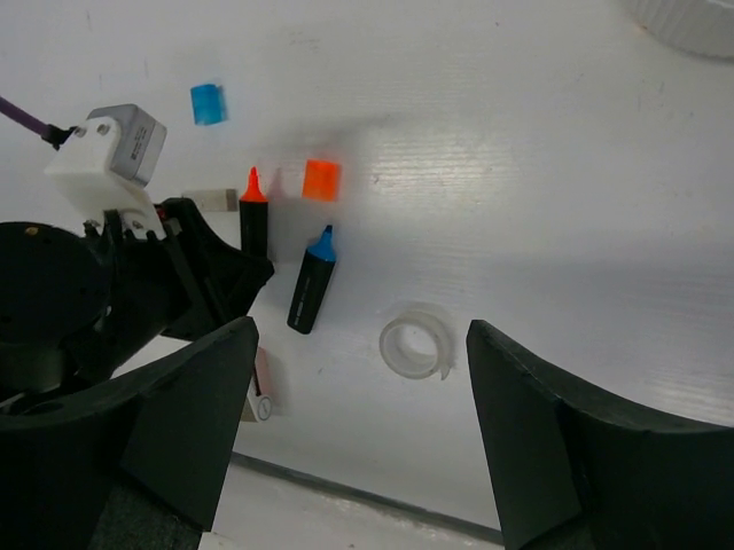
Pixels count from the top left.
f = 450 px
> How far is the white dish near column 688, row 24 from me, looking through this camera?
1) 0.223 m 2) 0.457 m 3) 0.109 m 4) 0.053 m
1
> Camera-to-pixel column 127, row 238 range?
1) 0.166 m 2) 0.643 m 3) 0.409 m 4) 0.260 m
4
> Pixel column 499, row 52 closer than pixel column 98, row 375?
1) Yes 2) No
2
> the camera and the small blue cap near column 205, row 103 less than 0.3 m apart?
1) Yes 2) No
2
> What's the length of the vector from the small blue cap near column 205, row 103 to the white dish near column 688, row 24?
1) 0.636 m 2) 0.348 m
2
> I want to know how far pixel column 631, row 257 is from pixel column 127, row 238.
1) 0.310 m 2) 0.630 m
1
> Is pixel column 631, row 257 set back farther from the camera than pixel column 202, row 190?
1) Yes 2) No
2
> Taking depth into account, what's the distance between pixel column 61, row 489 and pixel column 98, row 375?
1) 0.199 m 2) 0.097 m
1
